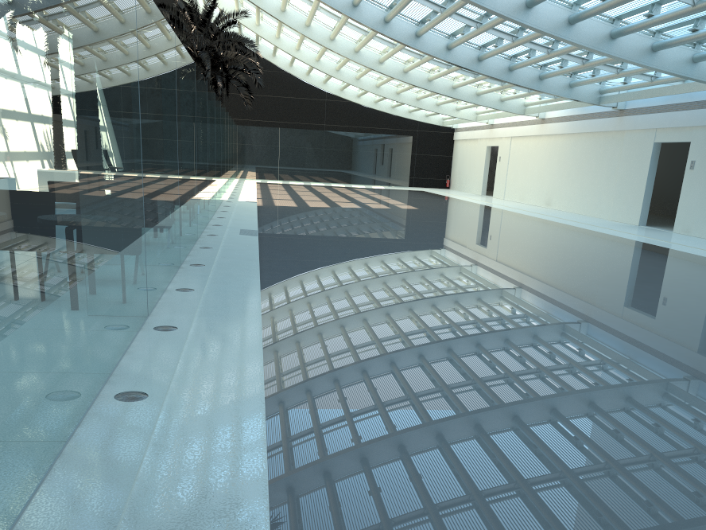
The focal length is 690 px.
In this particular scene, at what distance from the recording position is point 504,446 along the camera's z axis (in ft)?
12.2

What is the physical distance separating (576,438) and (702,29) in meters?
12.4

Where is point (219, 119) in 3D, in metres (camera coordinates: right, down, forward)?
(-3.48, -3.70, 19.05)

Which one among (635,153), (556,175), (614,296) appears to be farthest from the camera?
(556,175)

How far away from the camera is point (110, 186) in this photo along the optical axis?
458 centimetres

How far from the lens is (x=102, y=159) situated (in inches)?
173

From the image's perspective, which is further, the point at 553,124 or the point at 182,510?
the point at 553,124

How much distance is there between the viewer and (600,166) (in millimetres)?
23225

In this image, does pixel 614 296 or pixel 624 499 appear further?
pixel 614 296

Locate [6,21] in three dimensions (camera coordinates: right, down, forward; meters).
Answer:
(-1.28, -0.88, 2.76)

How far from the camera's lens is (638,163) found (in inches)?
823

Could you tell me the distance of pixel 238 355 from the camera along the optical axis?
519 cm

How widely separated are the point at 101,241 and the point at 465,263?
24.4 ft

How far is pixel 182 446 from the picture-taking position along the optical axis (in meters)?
3.45

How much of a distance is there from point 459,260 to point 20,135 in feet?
29.4

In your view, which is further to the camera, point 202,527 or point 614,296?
point 614,296

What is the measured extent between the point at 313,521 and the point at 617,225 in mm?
19081

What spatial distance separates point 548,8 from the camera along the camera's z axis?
15.1 metres

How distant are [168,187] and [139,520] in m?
5.50

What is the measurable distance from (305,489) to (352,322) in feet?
11.4

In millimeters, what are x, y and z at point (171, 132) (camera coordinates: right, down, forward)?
(-2002, -1427, 8015)

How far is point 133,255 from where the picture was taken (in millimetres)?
5424

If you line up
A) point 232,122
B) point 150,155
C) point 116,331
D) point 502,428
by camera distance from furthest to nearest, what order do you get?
point 232,122 → point 150,155 → point 116,331 → point 502,428
